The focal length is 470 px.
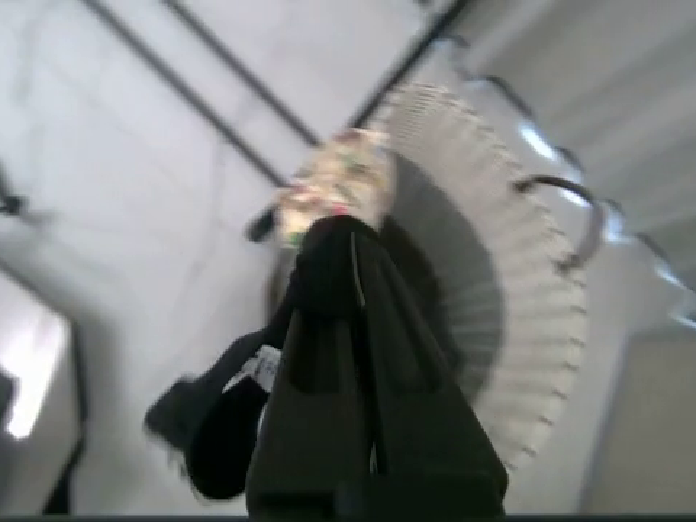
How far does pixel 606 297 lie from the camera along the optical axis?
1427 millimetres

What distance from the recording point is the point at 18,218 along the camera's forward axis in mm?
796

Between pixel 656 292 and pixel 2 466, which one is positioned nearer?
pixel 2 466

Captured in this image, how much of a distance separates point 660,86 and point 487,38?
1.401ft

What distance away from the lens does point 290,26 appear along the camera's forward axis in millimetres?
1176

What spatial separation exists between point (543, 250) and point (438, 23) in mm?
353

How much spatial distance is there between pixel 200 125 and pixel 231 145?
0.08 meters

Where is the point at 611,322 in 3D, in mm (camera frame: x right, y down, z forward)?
(749, 177, 1413)

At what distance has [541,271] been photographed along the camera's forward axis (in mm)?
732

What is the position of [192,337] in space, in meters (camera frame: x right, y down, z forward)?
(-0.301, 0.147, 0.883)

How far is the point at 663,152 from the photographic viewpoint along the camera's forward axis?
125.0 cm

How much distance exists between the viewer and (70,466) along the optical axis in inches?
22.06

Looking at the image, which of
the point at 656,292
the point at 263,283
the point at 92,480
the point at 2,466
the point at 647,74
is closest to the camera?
the point at 2,466

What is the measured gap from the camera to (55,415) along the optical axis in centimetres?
54.7

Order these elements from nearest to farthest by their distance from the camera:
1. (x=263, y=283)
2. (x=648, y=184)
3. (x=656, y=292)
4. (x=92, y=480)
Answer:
1. (x=92, y=480)
2. (x=263, y=283)
3. (x=648, y=184)
4. (x=656, y=292)

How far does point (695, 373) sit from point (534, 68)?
87.8 cm

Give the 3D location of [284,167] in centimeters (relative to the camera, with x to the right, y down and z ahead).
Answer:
(-14.5, -21.2, 106.6)

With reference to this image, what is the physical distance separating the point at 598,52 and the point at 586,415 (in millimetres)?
924

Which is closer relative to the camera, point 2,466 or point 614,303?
point 2,466

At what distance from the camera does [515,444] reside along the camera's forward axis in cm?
61.3

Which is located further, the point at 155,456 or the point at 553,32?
the point at 553,32

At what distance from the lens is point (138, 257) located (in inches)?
34.47

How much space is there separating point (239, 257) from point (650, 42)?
41.38 inches
